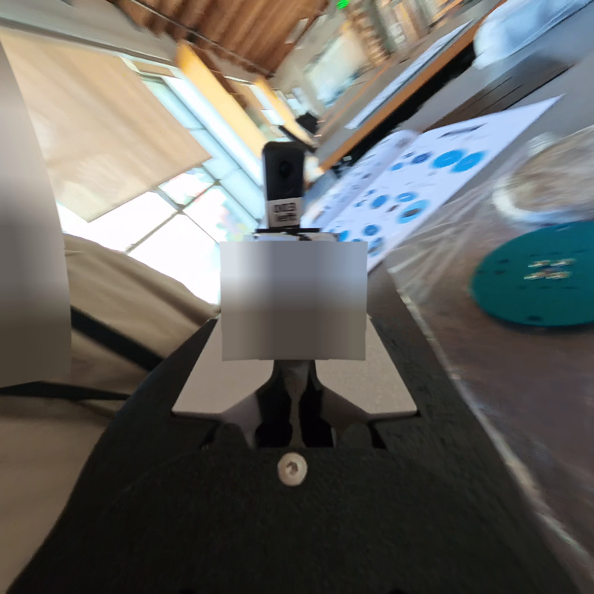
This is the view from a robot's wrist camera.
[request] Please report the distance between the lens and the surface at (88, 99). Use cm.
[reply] The camera sees the surface at (88, 99) at a depth of 210.4 cm.
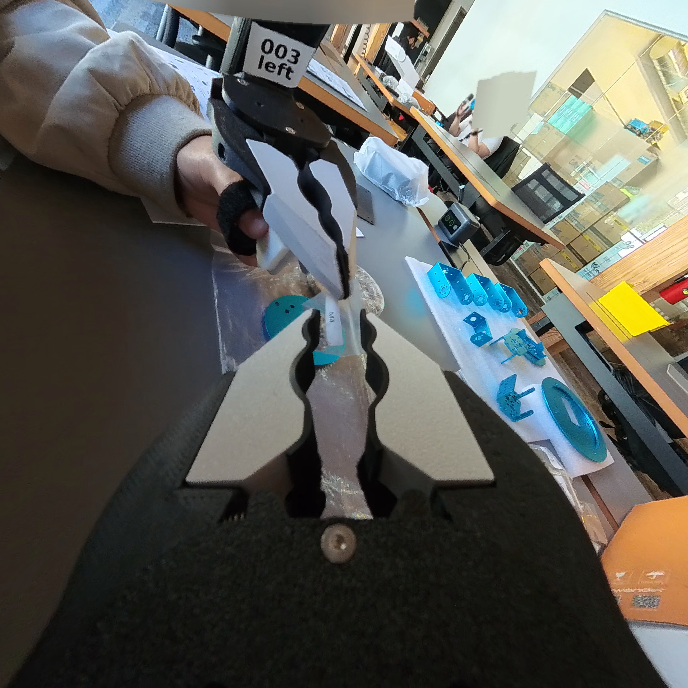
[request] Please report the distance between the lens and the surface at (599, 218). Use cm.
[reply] The camera sees the surface at (599, 218) at a depth of 343.2 cm.
